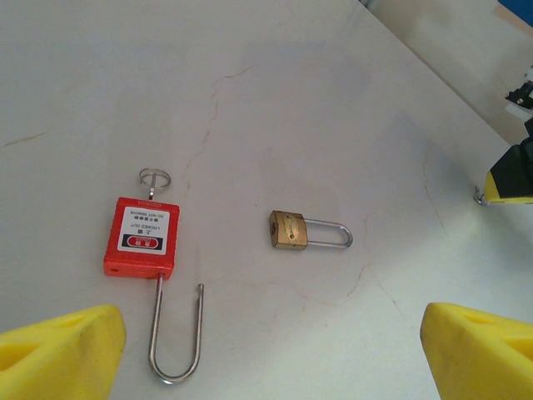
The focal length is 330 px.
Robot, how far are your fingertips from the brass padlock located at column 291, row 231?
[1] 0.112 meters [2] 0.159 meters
2
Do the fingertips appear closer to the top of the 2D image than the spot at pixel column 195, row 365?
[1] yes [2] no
1
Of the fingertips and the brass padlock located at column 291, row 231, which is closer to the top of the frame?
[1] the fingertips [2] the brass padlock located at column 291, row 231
2
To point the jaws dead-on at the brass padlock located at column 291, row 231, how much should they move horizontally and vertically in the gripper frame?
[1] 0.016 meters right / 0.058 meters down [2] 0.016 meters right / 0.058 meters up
1
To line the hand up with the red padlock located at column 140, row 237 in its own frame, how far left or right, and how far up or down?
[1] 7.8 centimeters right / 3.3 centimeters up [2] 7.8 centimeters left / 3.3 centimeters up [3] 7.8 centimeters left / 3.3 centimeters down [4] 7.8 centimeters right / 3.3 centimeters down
3
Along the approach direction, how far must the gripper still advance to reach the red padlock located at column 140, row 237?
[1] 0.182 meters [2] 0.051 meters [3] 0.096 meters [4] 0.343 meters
3
